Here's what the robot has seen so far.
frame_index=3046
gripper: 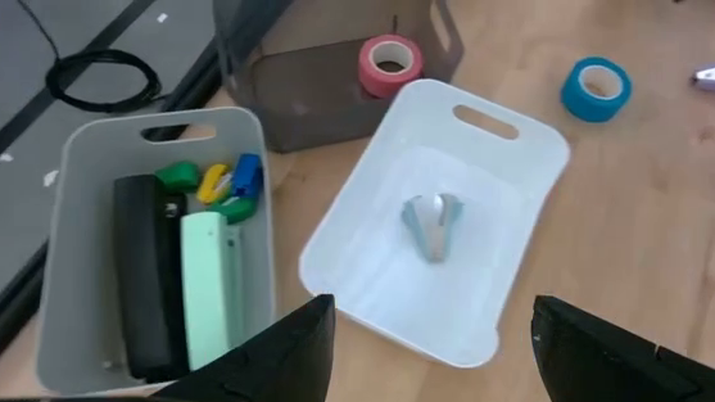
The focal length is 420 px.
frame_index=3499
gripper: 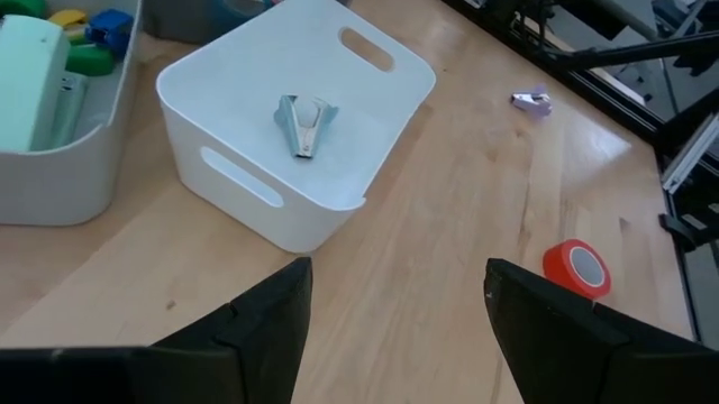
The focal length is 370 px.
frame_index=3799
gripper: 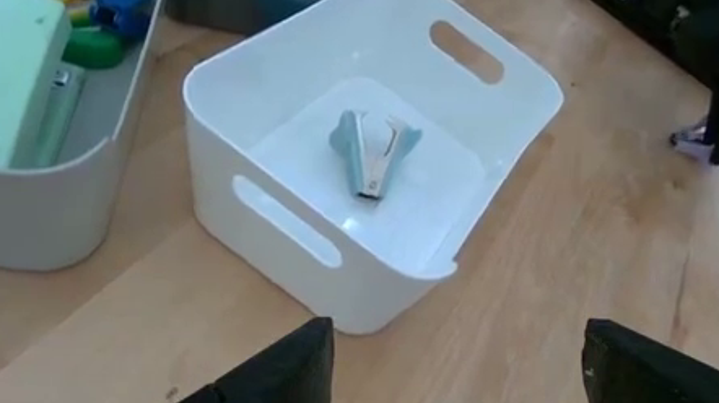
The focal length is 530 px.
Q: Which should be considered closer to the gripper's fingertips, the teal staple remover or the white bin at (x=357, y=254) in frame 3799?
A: the white bin
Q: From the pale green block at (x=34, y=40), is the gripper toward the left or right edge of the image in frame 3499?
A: right
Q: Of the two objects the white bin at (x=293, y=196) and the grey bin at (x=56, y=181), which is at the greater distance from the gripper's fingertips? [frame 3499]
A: the grey bin
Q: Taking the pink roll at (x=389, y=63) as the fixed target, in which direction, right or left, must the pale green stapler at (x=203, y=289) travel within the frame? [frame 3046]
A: right
